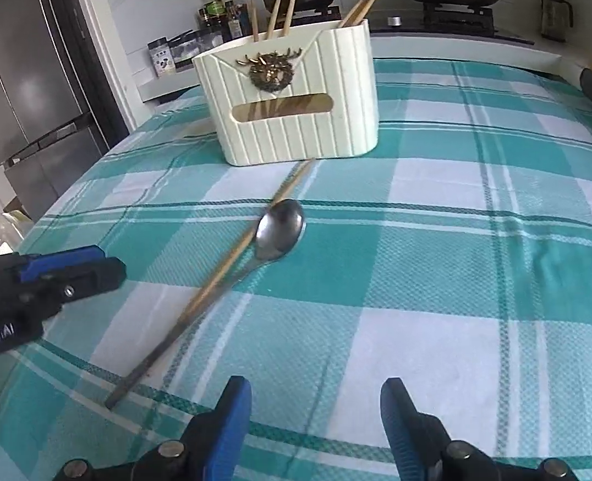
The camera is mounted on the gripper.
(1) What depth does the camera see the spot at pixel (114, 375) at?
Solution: The camera depth at the spot at pixel (114, 375) is 18.0 cm.
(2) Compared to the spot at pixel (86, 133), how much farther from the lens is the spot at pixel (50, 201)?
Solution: Taking the spot at pixel (86, 133) as the reference, the spot at pixel (50, 201) is farther away by 30.1 cm.
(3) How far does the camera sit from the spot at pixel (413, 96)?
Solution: The depth of the spot at pixel (413, 96) is 42.9 cm.
